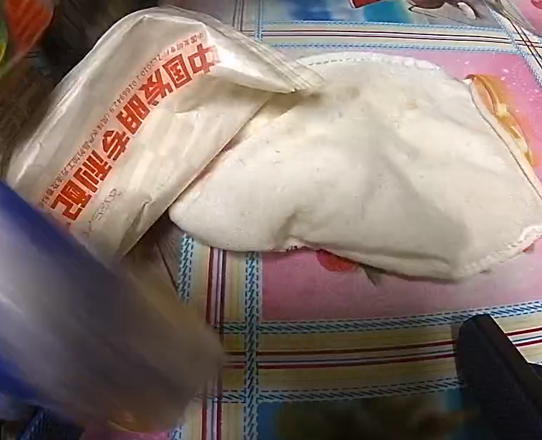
Can you tell how far the patterned tablecloth @ (x=436, y=345) is from the camera, in cm? Leave out the unit.
11.6
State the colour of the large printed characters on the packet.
The large printed characters are orange-red.
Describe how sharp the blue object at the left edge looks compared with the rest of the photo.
It looks blurred, while most of the rest of the photo is fairly clear.
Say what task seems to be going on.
It's not certain, but the gripper may be handling or arranging the items on the table.
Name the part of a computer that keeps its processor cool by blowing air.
The cooling fan
